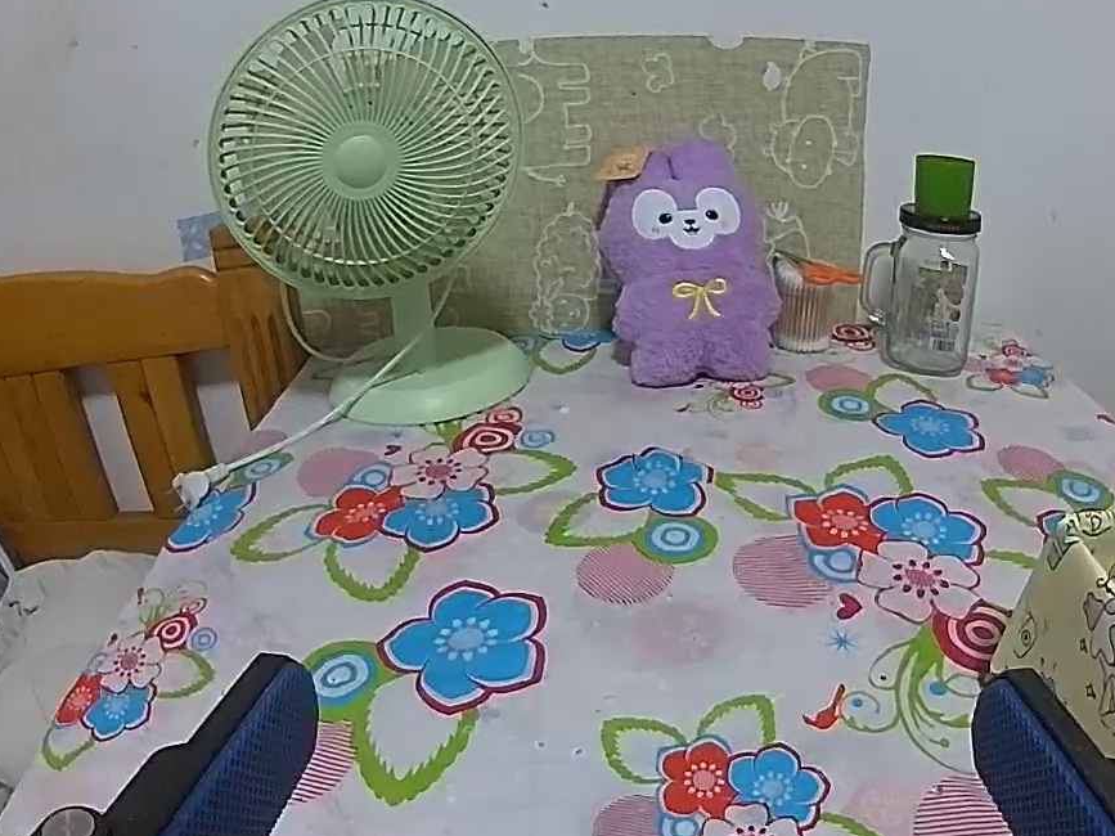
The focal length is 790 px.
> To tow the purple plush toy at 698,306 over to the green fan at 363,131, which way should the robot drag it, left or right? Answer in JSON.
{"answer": "left"}
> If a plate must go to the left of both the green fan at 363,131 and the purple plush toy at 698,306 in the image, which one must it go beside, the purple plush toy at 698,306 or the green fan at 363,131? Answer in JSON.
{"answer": "the green fan"}
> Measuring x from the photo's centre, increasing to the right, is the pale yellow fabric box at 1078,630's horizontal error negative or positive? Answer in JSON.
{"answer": "positive"}
